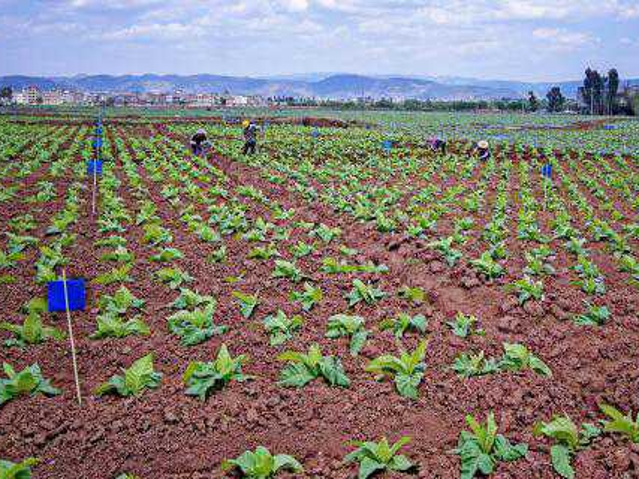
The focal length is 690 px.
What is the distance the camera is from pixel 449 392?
5.09m

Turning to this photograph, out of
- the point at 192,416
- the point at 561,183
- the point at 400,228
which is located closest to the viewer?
the point at 192,416

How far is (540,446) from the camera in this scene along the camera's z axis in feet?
13.8

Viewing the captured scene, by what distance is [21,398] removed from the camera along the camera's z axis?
516 centimetres

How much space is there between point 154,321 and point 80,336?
0.69 meters

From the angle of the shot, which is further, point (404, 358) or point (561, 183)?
point (561, 183)

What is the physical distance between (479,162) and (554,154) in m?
5.73

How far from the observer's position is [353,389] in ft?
17.0

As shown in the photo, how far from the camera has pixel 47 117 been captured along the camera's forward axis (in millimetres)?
64313

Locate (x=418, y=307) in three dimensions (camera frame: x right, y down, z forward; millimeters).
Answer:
(1030, 707, 7139)

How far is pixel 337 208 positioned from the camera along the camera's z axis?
13642mm

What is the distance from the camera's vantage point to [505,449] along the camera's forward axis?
13.5 feet

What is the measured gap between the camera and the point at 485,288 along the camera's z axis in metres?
7.79

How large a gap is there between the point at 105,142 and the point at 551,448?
94.7 ft

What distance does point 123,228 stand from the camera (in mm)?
11143

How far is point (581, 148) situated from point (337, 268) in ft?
86.7

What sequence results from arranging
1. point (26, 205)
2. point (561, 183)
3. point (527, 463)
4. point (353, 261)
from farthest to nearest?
point (561, 183), point (26, 205), point (353, 261), point (527, 463)

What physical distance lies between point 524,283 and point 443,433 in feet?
10.4

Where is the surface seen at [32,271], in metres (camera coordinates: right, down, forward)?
(-3.41, 0.38, 8.69)

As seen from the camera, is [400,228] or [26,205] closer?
[400,228]

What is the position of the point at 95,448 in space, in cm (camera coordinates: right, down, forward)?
(-139, 131, 451)

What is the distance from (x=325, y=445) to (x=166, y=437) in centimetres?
102

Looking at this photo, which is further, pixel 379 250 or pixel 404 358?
pixel 379 250
